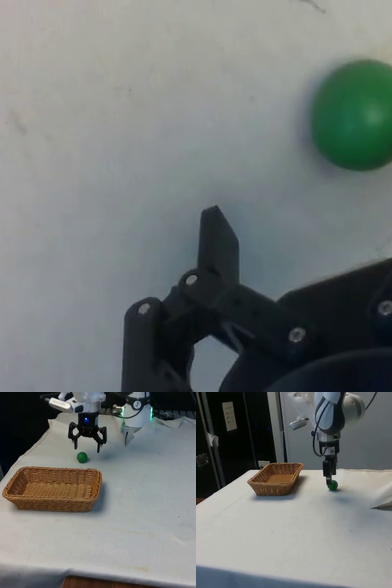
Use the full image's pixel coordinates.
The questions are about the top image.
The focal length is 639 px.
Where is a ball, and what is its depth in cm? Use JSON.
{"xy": [365, 113], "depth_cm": 25.6}
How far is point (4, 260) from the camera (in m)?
0.32
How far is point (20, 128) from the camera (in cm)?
27.8
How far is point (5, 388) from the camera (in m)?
0.38
